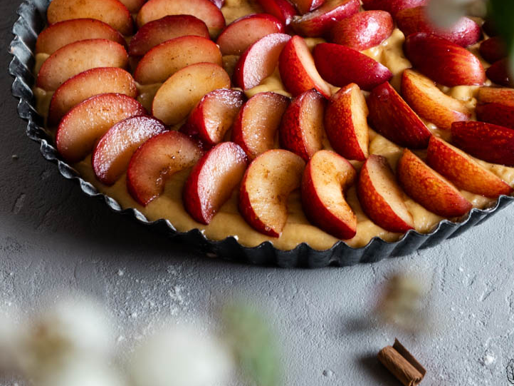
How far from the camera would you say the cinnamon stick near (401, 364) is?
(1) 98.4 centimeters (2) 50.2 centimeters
2

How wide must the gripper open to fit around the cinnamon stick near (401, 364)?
1.2 centimeters

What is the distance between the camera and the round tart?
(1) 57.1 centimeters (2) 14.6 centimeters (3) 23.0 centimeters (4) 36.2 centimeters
1

